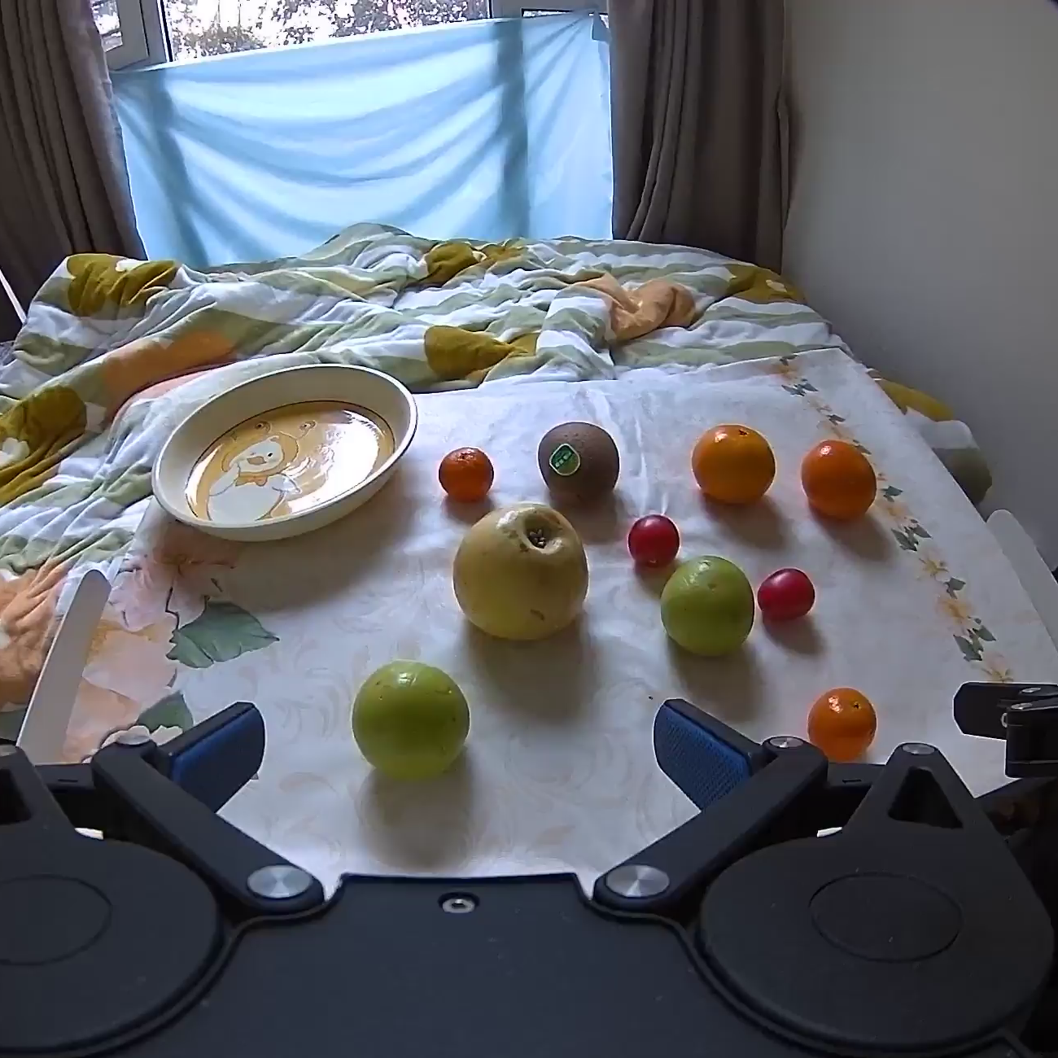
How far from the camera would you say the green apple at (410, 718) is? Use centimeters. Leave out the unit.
24.4

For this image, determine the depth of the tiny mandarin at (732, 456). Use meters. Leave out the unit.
0.353

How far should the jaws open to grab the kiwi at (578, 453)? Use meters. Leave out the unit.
0.051

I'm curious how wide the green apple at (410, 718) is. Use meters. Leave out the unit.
0.050

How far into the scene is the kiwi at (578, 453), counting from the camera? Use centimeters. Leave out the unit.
36.3

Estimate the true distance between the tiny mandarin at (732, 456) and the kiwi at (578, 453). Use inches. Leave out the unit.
4.0

